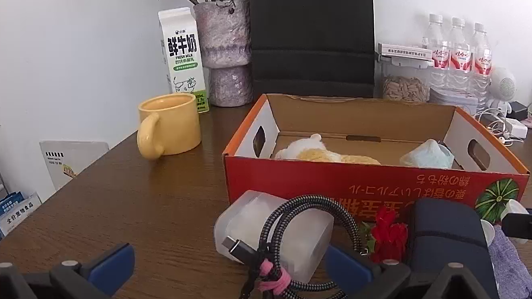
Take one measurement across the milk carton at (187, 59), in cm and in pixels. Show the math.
True size ≈ 7.2 cm
Opposite edges: (166, 63), (201, 58)
Apparent size = √((201 - 166)² + (63 - 58)²) = 35 px
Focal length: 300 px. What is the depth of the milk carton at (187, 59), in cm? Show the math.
Depth = focal length · true size / apparent size = 300 · 7.2 / 35 = 61.7 cm
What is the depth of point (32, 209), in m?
1.290
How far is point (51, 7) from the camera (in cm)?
79.4
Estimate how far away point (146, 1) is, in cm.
70.5
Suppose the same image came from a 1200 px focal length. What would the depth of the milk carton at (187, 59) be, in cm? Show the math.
Depth = focal length · true size / apparent size = 1200 · 7.2 / 35 = 246.9 cm
